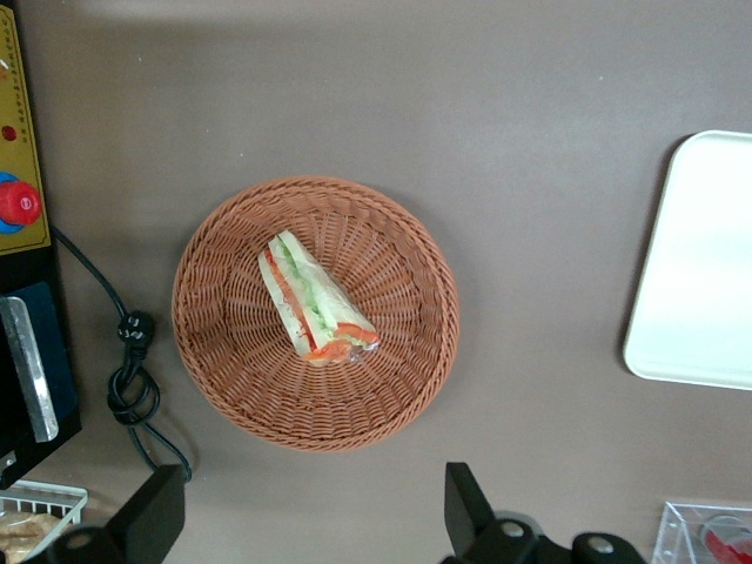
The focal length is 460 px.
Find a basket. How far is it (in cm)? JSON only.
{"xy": [364, 237], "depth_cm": 48.2}
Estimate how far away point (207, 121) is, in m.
0.48
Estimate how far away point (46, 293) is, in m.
0.48
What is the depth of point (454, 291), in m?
0.45
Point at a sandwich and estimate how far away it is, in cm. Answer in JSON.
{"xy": [327, 329], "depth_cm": 39.3}
